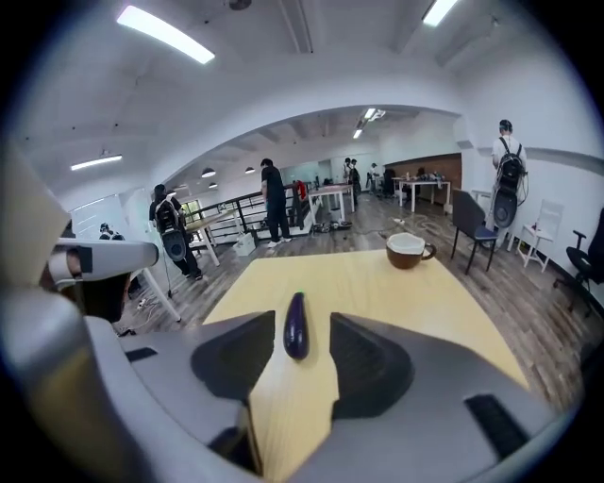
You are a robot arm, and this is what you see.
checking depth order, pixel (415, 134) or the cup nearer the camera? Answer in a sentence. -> Weighing pixel (415, 134) against the cup for camera distance, the nearer is the cup.
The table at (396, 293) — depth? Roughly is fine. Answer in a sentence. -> The photo places the table at (396, 293) at a depth of 0.3m.
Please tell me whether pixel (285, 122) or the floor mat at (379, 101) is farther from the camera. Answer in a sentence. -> This image doesn't seem to have a floor mat in it.
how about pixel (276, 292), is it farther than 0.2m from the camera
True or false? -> True
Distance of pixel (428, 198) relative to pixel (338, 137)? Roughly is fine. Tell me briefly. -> As the crow flies, pixel (338, 137) to pixel (428, 198) is 3.9m.
